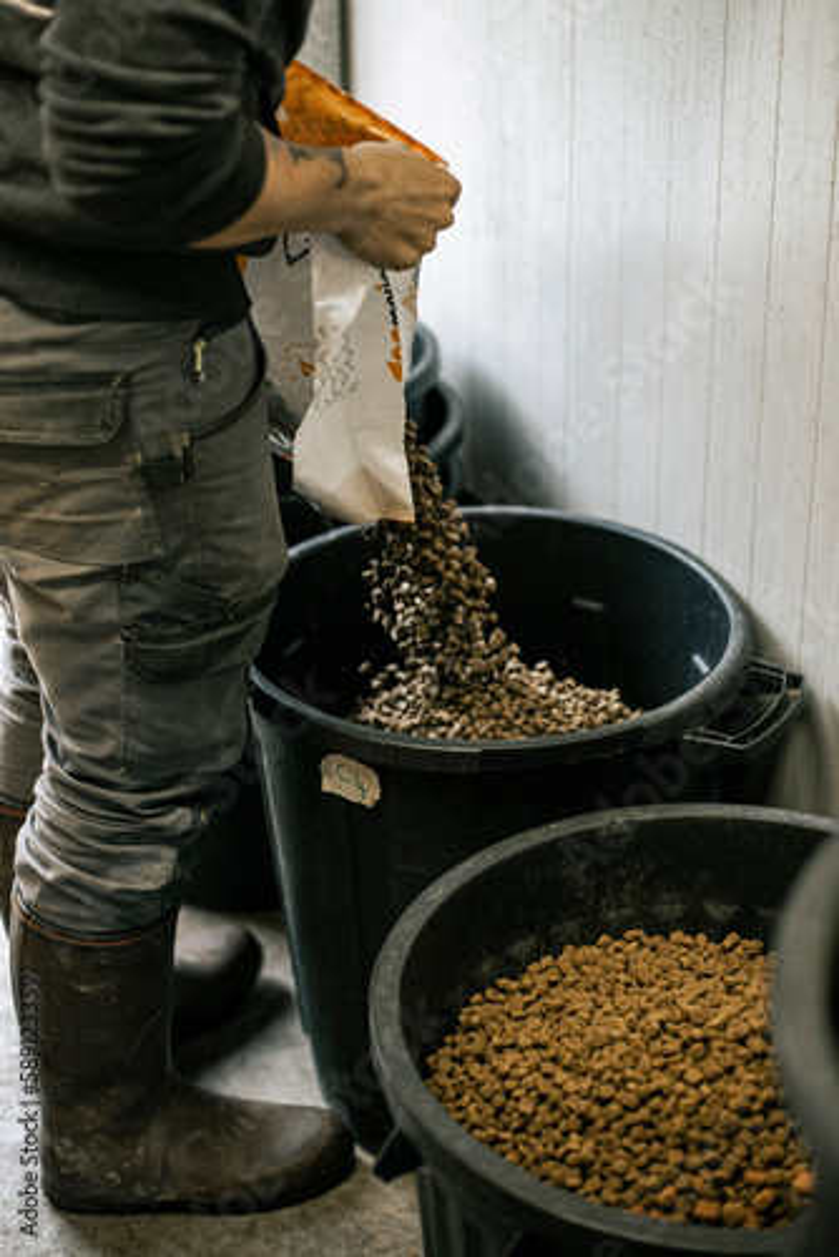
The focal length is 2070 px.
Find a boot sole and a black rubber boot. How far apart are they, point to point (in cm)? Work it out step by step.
Boot sole: pixel (199, 1205), depth ~ 195.2 cm
Black rubber boot: pixel (144, 1094), depth ~ 192.3 cm
Offset across the image ~ 12.1 cm
Depth offset = 195.2 - 192.3 = 2.9 cm
Straight-line distance = sqrt(offset across the image**2 + depth offset**2) = sqrt(12.1**2 + 2.9**2) = 12.4 cm
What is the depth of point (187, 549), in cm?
168.0
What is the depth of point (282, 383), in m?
1.862
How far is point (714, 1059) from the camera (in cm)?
161.8
